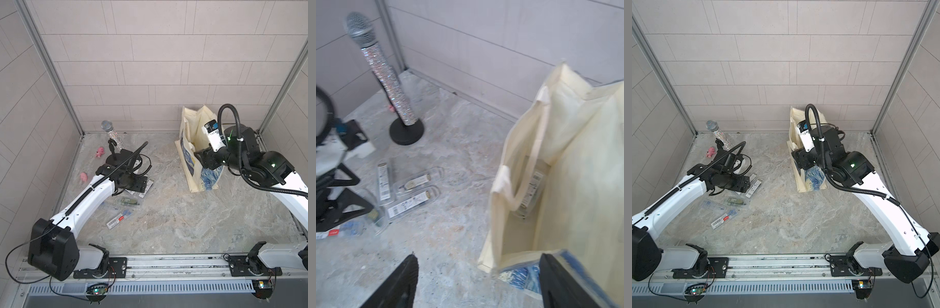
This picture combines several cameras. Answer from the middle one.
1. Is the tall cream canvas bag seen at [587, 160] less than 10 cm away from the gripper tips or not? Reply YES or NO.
NO
